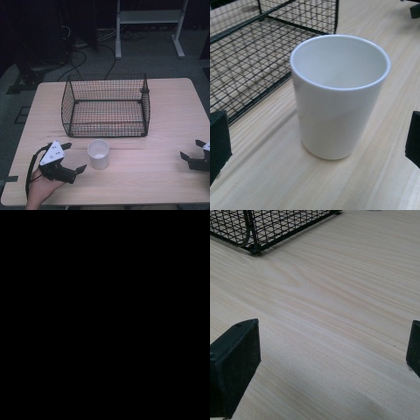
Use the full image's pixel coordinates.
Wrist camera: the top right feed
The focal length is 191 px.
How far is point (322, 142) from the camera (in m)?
0.167
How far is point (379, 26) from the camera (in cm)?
39.4
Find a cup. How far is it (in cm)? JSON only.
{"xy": [339, 97], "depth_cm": 12.1}
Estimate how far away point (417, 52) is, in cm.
32.4
